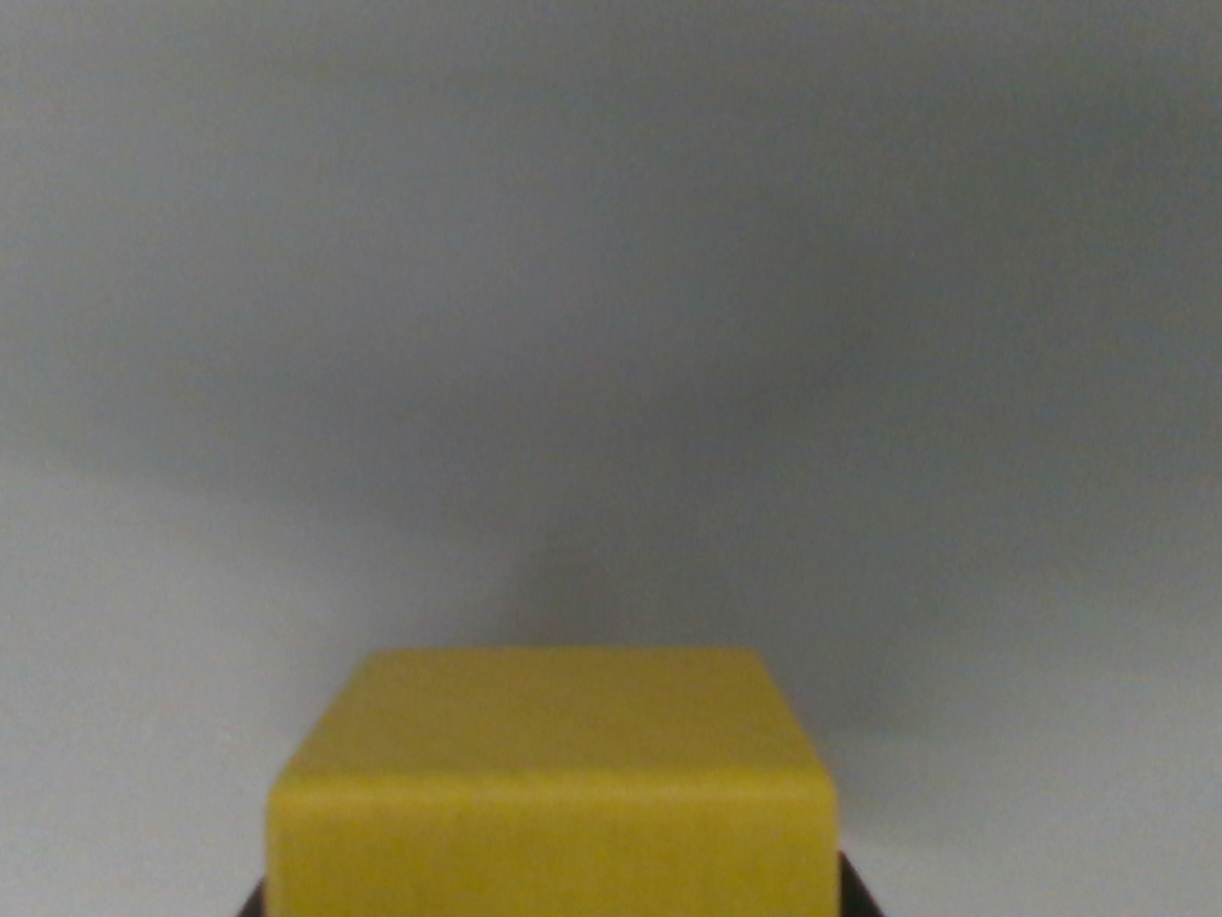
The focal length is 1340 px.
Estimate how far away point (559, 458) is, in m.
0.170
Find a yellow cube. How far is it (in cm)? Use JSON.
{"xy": [482, 801], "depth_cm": 10.1}
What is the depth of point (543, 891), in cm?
10.0
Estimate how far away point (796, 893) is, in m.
0.102
